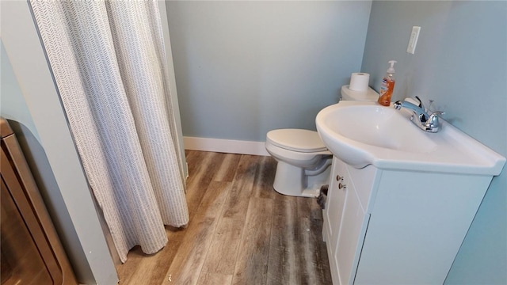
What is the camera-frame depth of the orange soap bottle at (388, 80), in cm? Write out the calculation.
Edges: (393, 60), (383, 106)
Physical size across the view ≈ 22.3 cm
Size in the image = sqrt((393 - 383)^2 + (106 - 60)^2) = 47 px
Focal length ≈ 260 px
Distance = focal length * physical size / size in the image = 260 * 22.3 / 47 = 123.4 cm
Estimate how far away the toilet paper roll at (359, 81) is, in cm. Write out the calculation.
Edges: (349, 82), (369, 82)
Physical size across the view ≈ 13.1 cm
Size in the image = 369 - 349 = 20 px
Distance = focal length * physical size / size in the image = 260 * 13.1 / 20 = 170.3 cm
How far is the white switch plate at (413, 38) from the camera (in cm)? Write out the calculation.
Edges: (417, 25), (409, 53)
Physical size across the view ≈ 14.0 cm
Size in the image = sqrt((417 - 409)^2 + (53 - 25)^2) = 29 px
Distance = focal length * physical size / size in the image = 260 * 14.0 / 29 = 125.5 cm
